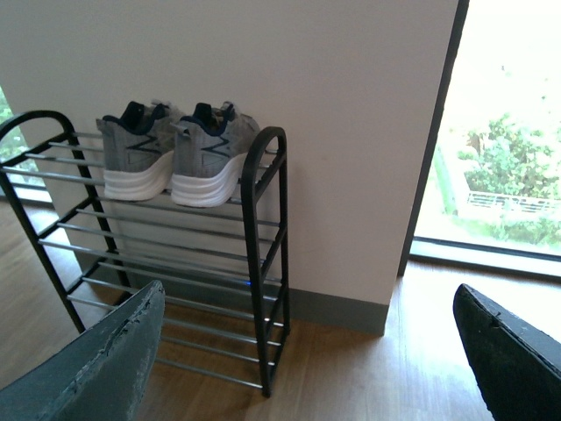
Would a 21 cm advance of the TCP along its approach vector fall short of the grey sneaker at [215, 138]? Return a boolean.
True
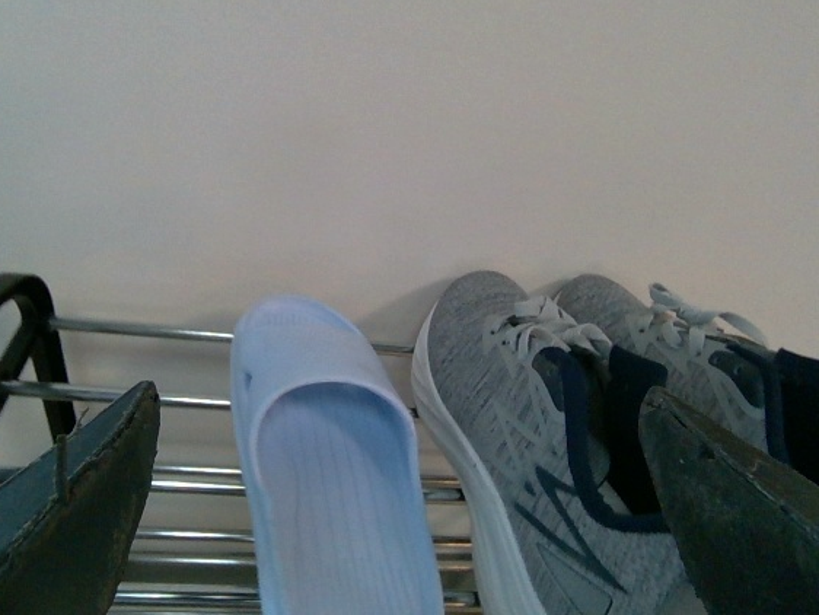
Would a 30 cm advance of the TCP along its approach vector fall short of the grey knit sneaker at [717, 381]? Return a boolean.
False
